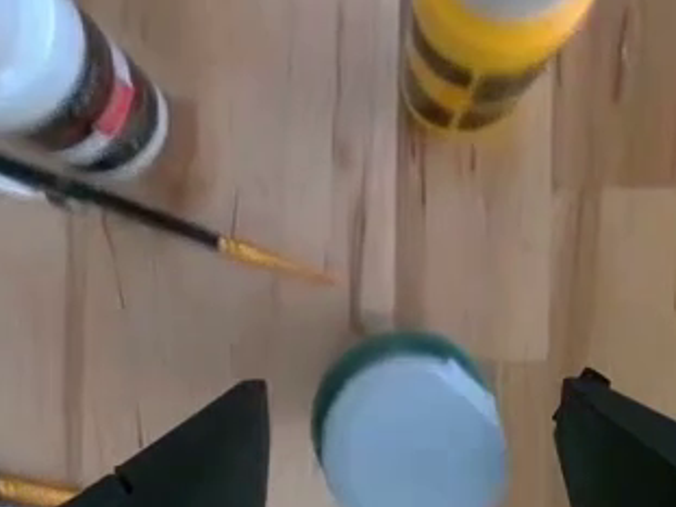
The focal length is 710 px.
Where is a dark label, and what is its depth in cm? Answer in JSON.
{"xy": [101, 92], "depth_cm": 15.3}
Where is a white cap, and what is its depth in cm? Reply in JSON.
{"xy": [409, 447], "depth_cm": 10.1}
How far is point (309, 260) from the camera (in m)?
0.201
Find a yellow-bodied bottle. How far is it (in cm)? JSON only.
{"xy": [507, 1], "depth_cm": 11.4}
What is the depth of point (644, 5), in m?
0.202
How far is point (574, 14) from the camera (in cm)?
12.6
